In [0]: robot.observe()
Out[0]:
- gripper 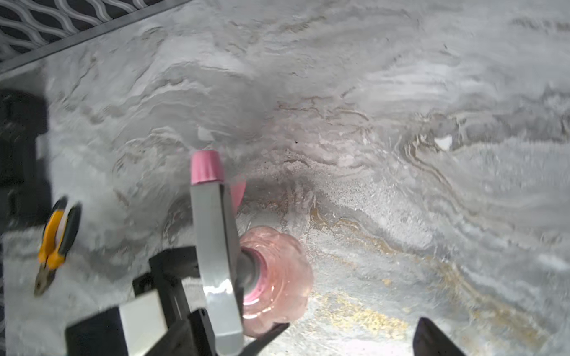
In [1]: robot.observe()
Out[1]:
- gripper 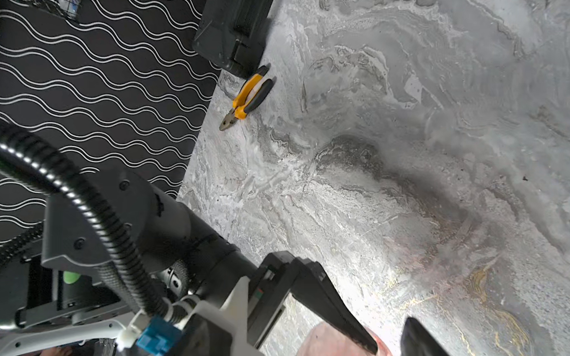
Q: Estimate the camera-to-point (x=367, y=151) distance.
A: 0.385 meters.
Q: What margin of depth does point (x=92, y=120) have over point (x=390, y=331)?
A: 0.307 meters.
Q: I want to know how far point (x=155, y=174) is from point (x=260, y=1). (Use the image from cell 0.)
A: Estimated: 0.318 meters.
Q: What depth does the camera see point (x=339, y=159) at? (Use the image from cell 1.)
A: 0.416 meters or so.
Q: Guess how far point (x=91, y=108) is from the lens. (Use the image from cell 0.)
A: I'd say 0.548 meters.
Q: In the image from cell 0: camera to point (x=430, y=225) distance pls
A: Close to 0.358 meters.
